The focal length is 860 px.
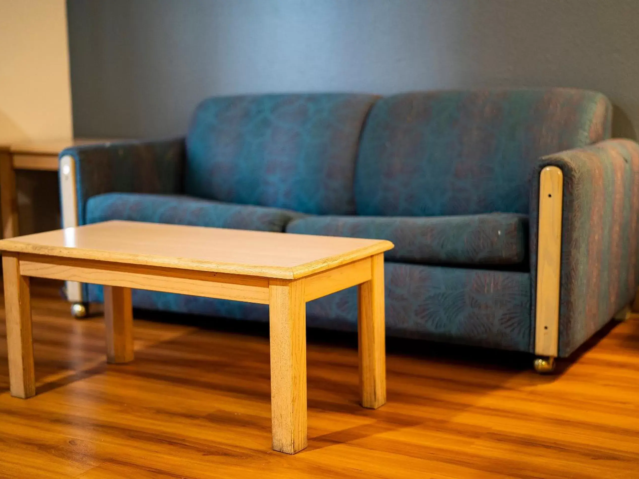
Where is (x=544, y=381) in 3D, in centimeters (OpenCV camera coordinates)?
(63, 40, 239)

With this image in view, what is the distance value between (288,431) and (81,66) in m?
2.79

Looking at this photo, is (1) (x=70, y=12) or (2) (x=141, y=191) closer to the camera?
(2) (x=141, y=191)

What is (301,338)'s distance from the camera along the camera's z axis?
6.20 feet

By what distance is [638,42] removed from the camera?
9.85 feet

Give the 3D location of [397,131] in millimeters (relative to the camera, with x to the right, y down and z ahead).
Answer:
(289, -397, 3156)

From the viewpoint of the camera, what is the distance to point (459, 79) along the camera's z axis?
3.31 m

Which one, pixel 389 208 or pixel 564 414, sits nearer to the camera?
pixel 564 414

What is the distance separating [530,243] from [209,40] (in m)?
1.99

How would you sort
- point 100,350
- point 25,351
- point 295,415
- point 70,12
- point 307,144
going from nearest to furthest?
point 295,415
point 25,351
point 100,350
point 307,144
point 70,12

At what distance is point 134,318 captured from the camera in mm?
3204

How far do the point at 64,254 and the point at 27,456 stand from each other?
0.52 m

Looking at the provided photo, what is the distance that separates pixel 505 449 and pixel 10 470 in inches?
42.4

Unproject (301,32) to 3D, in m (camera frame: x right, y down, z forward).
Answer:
(-0.08, -0.87, 3.60)

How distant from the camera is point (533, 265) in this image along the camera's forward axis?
2416 mm

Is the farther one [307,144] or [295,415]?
[307,144]

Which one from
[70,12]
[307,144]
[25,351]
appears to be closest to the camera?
[25,351]

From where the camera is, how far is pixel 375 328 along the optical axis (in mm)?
2144

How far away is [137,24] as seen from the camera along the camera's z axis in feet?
13.0

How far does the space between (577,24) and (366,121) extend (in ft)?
2.74

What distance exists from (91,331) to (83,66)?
5.43 ft

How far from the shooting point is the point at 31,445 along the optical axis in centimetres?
197

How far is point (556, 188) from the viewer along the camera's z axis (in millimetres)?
2331
